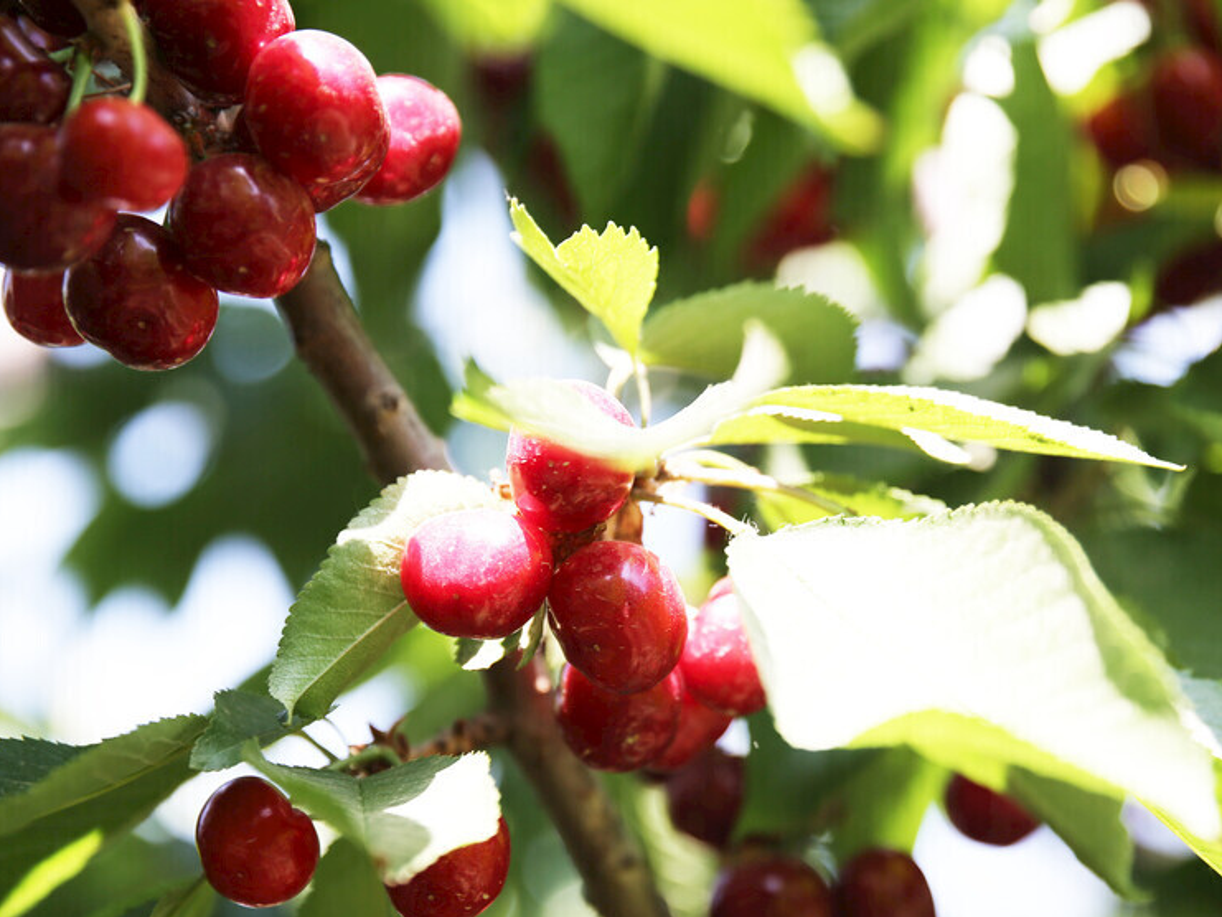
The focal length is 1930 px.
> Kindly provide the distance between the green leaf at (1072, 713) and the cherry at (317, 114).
117 mm.
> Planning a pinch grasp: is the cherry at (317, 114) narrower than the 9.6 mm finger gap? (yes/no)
No.
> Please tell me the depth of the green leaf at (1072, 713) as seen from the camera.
197 mm.
